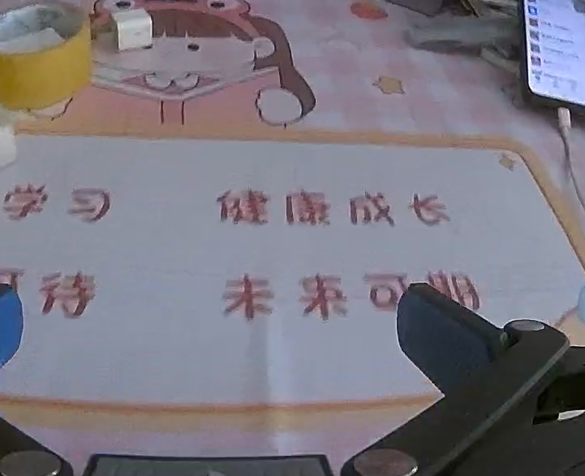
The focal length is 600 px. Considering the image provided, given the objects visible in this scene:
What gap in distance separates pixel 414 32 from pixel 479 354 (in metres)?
0.46

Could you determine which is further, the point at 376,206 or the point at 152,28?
the point at 152,28

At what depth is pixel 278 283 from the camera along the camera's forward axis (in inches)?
11.97

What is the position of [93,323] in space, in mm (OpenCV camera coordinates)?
(-91, 41, 269)

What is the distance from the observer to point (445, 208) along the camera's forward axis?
362 millimetres

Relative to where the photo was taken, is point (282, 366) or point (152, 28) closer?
point (282, 366)

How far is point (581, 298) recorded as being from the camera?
32.3 cm

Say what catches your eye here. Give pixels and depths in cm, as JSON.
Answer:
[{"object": "white charger plug", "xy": [131, 32], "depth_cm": 43.0}, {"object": "phone", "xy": [560, 36], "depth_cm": 46.3}, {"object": "yellow tape roll", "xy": [36, 60], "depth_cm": 35.1}]

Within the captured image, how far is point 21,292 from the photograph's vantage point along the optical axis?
0.894ft

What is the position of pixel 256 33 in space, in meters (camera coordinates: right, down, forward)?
(-0.028, -0.170, 0.487)

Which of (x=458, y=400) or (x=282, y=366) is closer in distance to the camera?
(x=458, y=400)

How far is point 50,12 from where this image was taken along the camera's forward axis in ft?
1.32

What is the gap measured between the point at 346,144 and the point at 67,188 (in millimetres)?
179

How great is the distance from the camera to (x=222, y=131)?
1.259ft

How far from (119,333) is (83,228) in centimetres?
7.1

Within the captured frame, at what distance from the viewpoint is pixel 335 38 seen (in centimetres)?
49.7

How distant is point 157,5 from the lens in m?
0.50

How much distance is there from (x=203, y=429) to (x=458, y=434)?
0.19 meters
